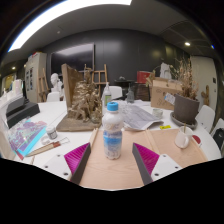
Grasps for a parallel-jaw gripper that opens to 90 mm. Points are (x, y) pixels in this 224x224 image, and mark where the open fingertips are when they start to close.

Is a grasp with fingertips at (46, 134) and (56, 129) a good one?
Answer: Yes

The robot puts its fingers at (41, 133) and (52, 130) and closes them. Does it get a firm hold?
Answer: No

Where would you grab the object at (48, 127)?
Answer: [[45, 135], [57, 129]]

